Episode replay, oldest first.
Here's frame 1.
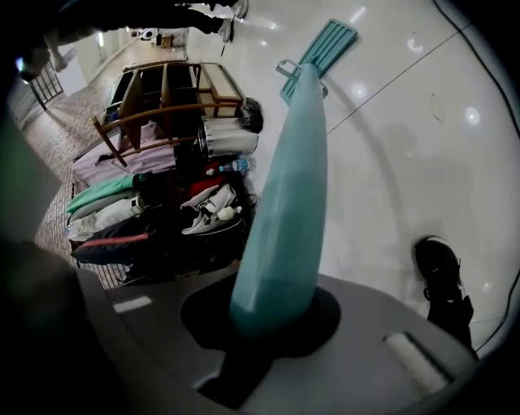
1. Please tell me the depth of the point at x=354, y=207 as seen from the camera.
Approximately 327 mm
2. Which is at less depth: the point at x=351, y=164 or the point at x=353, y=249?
The point at x=351, y=164
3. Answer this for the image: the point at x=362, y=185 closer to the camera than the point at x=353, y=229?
Yes
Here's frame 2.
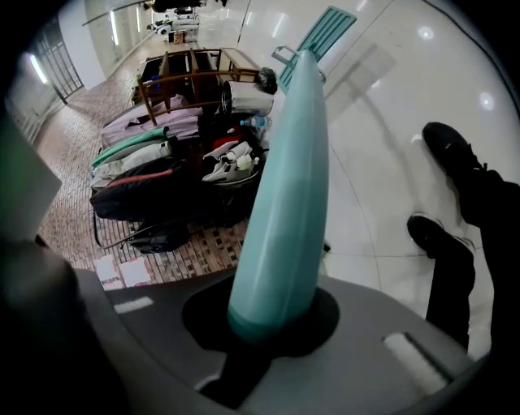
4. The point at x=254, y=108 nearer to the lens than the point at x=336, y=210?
No
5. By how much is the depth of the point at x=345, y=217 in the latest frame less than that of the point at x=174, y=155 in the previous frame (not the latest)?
314 mm
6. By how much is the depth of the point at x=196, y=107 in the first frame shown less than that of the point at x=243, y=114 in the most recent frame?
232 mm
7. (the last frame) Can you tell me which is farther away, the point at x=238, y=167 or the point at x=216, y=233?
The point at x=216, y=233
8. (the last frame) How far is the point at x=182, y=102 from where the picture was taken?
Approximately 731 mm
